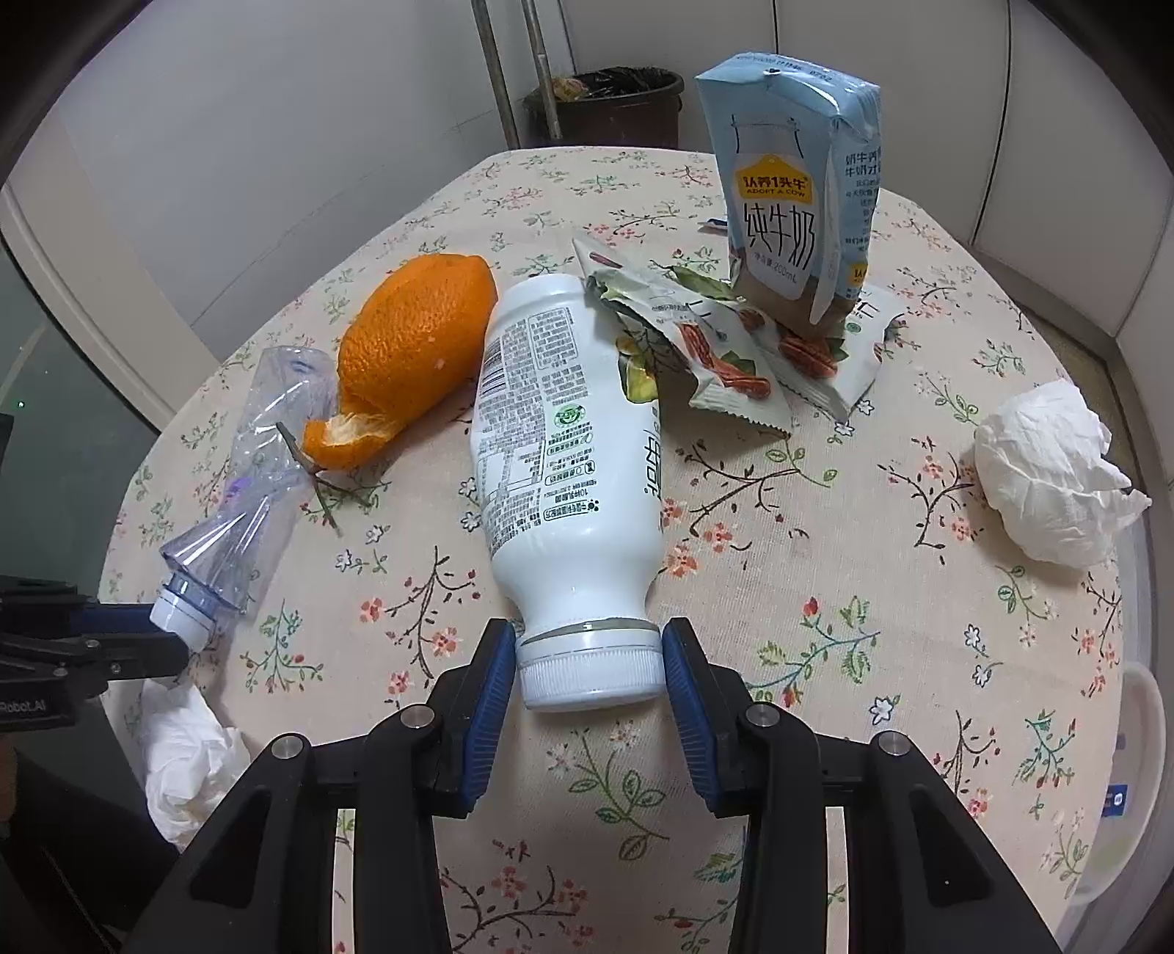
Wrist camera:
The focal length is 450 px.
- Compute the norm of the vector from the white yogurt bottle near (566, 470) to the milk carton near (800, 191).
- Best guess: 12.2cm.
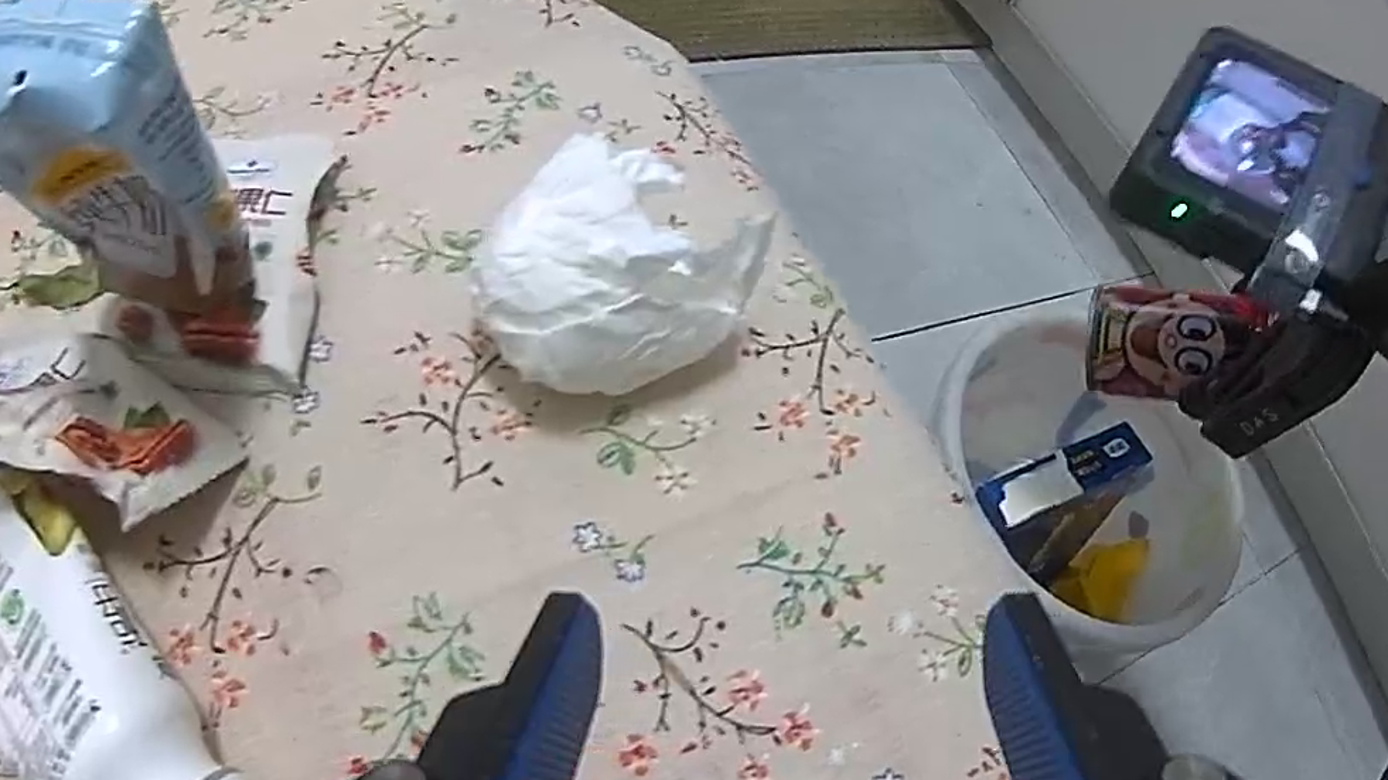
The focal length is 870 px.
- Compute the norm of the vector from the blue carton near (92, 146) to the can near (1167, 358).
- Best guess: 39.3cm.
